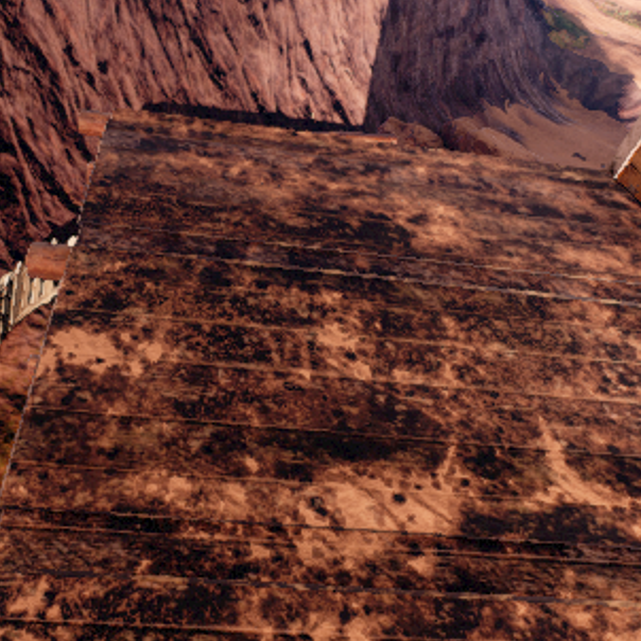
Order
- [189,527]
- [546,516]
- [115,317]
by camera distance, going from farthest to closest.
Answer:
[115,317] → [546,516] → [189,527]

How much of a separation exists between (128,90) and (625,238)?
8101 millimetres

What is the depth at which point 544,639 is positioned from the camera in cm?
271

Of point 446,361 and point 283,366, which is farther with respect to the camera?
point 446,361

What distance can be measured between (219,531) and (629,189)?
497 centimetres

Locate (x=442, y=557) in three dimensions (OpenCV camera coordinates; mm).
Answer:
(454, 914, 2848)

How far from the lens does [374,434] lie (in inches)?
128

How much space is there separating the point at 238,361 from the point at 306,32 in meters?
12.3

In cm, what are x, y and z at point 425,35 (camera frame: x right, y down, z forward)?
(270, -762, 1795)

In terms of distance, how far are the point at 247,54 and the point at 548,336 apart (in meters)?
10.5

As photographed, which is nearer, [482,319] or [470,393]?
[470,393]

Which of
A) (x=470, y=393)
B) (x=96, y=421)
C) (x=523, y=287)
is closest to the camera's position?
(x=96, y=421)

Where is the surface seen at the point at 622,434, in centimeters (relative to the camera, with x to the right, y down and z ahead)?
(146, 54, 367)

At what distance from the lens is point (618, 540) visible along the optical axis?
10.3 ft

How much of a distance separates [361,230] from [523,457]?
188 centimetres

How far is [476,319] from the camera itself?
4.16 metres

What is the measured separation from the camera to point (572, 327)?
14.2 feet

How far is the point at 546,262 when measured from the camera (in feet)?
15.9

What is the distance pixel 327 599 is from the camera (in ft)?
8.48

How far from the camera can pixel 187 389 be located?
315 cm

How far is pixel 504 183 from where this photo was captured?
18.7 ft

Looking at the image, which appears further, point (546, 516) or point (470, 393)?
point (470, 393)

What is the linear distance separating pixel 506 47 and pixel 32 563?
24.2 meters
